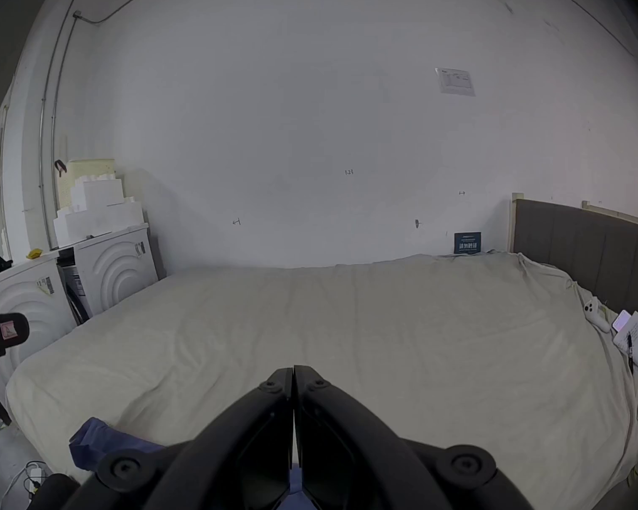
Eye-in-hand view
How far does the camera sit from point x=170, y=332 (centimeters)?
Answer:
61.7 cm
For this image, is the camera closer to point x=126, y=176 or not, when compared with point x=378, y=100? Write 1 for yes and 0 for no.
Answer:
0
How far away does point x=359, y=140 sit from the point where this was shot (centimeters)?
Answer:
111.7 cm
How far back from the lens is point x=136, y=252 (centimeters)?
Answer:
111.7 cm
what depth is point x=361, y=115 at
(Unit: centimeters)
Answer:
108.1 cm
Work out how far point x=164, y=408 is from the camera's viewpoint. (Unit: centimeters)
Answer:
34.0 cm
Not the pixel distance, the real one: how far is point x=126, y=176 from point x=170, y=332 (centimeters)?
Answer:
137.5 cm
